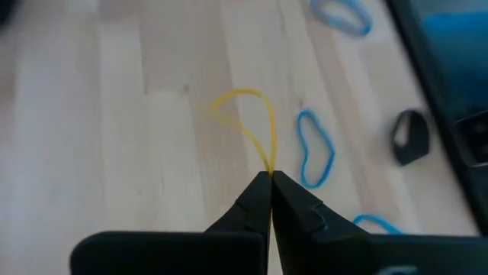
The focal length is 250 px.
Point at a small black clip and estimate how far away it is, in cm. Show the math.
Position in the image: (409, 137)
Opposite edges: (406, 110), (413, 161)
Size in pixels = √((413 − 406)² + (161 − 110)²) = 51 px
Real size ≈ 5.0 cm
Distance = focal length × real size / size in pixels = 250 × 5.0 / 51 = 24.5 cm
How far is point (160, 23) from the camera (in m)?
0.28
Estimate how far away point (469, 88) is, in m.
0.25
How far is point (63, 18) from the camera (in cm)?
29.2
